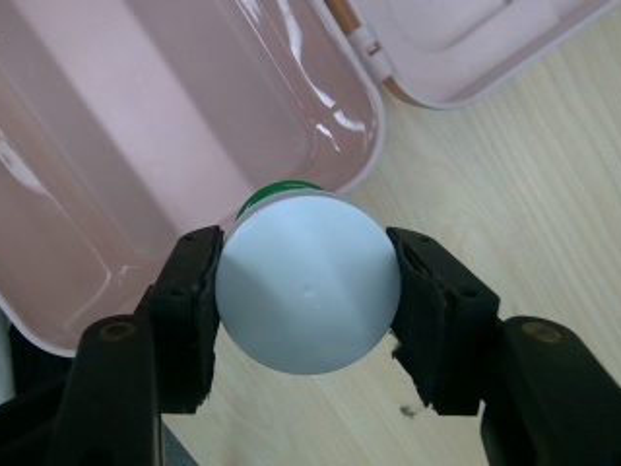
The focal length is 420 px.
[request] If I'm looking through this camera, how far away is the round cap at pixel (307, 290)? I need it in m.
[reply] approximately 0.089 m
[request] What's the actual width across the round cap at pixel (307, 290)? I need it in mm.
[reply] approximately 39 mm
